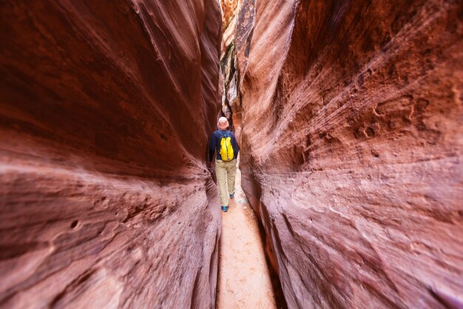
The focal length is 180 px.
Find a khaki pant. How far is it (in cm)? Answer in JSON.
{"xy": [225, 178], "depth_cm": 364.2}
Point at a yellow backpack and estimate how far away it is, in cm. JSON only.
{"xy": [226, 147], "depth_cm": 326.0}
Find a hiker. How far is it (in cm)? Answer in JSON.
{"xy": [224, 160], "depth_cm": 336.8}
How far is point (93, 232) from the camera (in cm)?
121.7
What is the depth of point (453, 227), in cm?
108.6
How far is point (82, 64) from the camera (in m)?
1.291
